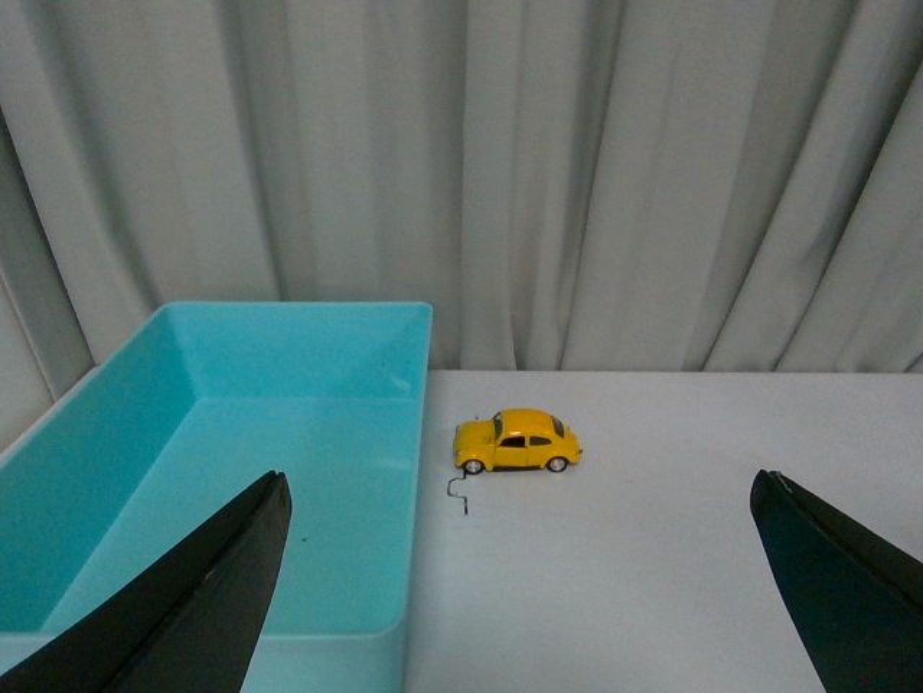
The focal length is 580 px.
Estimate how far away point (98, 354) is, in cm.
59.8
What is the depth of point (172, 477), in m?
0.47
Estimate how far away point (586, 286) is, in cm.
54.9
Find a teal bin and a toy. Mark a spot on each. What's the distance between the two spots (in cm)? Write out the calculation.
Teal bin: at (225, 393), depth ~ 55.7 cm
Toy: at (524, 439), depth ~ 46.4 cm
Offset in the image plane ~ 28.1 cm
Depth offset = 55.7 - 46.4 = 9.3 cm
Total distance = sqrt(offset in the image plane**2 + depth offset**2) = sqrt(28.1**2 + 9.3**2) = 29.6 cm
